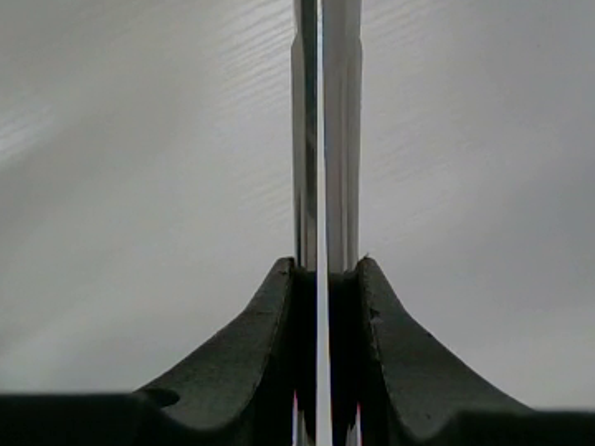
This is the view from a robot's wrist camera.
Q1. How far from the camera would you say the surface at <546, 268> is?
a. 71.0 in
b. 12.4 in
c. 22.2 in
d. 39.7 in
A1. b

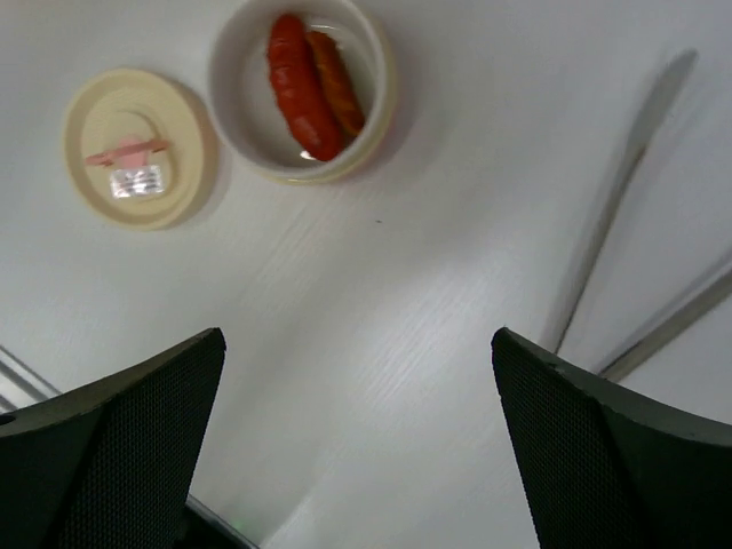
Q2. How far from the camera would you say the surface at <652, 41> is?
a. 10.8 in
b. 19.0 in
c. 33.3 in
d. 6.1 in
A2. a

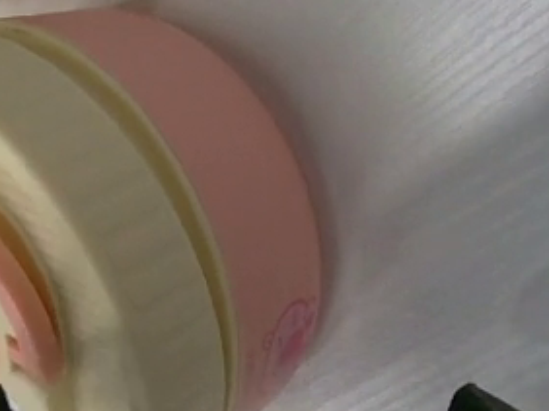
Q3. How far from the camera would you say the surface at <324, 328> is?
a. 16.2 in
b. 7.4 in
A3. b

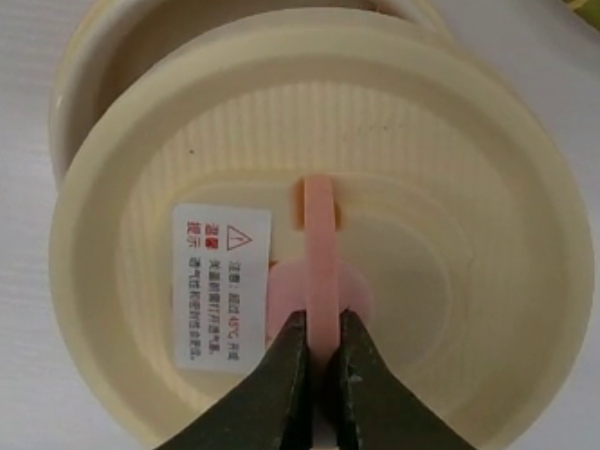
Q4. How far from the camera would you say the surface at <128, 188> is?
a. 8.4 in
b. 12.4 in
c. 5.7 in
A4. c

